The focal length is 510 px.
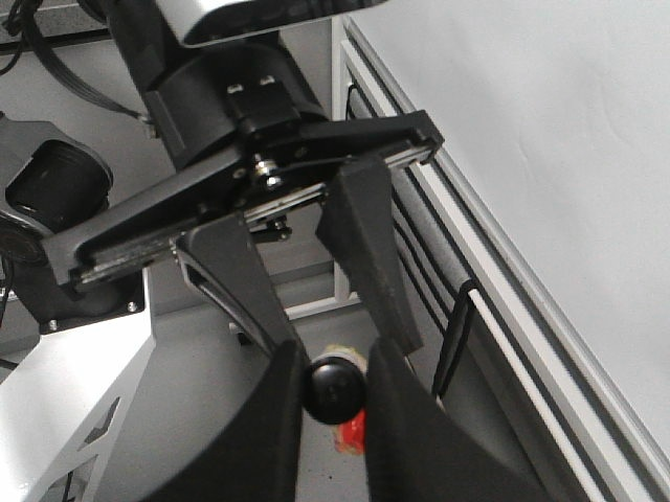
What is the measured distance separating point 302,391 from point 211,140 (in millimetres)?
109

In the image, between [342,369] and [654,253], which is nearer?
[342,369]

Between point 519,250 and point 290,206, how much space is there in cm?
26.5

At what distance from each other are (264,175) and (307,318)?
1.158 metres

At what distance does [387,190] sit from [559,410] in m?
0.315

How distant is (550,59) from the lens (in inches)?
13.11

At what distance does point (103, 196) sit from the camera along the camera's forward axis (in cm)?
42.6

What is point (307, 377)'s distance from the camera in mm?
98

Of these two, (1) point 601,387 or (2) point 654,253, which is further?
(1) point 601,387

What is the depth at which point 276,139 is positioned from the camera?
0.181 m

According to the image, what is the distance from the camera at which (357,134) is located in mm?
198

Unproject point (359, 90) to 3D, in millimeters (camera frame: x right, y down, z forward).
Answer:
(30, -220, 755)

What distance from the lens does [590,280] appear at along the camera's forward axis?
1.113 ft

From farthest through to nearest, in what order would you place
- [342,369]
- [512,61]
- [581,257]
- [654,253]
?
[512,61], [581,257], [654,253], [342,369]

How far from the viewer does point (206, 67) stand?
0.603 ft

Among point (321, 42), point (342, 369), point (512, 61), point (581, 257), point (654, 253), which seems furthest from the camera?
point (321, 42)

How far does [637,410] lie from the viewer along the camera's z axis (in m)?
0.324

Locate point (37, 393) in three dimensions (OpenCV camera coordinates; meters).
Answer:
(-0.252, 0.128, 0.431)

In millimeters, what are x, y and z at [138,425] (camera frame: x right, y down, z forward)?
(-444, 410, 1144)

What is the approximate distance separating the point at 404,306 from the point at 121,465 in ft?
3.661

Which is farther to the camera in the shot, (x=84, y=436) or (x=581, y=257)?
(x=84, y=436)

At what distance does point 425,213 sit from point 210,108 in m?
0.437

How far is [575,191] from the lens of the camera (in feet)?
1.101
